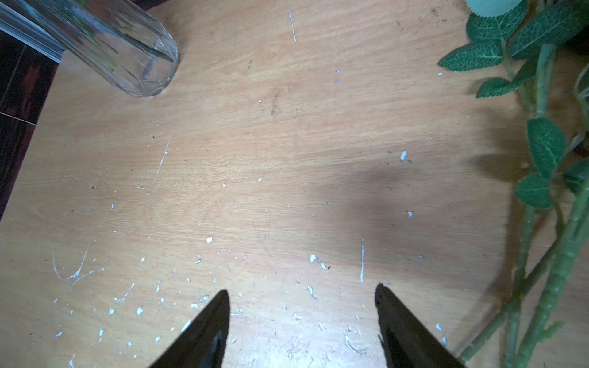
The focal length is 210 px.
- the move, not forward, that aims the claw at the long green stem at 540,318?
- right: 12.9 cm, down: 2.3 cm
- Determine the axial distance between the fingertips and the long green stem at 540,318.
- 0.6 cm
